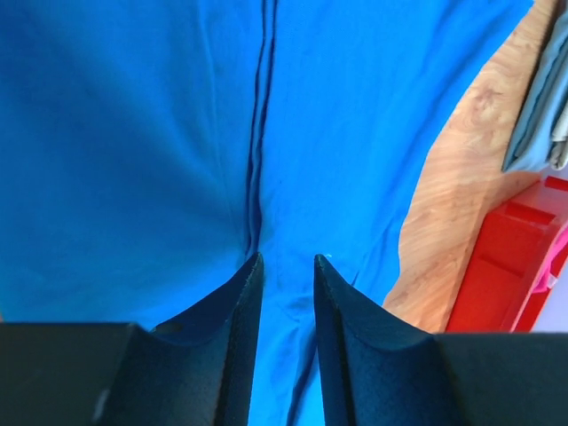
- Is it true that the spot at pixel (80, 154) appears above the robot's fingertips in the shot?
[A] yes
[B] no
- A
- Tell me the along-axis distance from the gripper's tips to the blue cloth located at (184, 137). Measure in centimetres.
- 1.6 cm
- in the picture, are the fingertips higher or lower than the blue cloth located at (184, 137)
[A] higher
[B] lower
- B
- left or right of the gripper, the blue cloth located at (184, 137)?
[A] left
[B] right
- A
